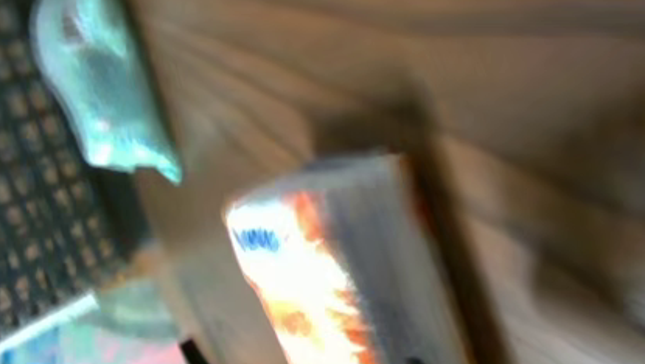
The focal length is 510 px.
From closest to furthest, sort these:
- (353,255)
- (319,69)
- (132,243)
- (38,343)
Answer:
1. (353,255)
2. (319,69)
3. (132,243)
4. (38,343)

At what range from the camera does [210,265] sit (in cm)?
35.5

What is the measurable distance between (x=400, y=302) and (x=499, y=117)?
0.043 metres

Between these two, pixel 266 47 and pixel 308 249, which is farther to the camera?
pixel 266 47

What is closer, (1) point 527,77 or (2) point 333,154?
(1) point 527,77

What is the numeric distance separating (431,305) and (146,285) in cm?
105.0

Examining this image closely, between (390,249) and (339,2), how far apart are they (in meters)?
0.054

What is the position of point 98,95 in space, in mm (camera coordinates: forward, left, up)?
(278, 122, 47)

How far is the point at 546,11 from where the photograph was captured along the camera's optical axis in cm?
7.0

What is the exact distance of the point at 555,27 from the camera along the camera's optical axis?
70 mm

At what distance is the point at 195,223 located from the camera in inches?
13.56

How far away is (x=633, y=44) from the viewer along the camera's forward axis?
6.2 centimetres

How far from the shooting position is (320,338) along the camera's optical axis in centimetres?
11.8

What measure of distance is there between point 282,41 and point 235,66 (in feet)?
0.126

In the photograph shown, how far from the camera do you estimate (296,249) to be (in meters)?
0.109

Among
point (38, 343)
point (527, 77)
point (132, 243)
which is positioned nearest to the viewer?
point (527, 77)

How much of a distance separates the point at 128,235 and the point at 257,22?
48.7cm

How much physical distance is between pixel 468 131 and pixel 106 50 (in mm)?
236

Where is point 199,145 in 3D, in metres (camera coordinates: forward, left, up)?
(0.253, 0.061, 0.018)

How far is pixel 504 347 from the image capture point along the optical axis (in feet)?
0.346

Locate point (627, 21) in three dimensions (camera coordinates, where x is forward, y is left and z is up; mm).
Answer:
(62, -37, 19)

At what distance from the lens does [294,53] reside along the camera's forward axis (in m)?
0.135

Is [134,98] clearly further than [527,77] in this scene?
Yes
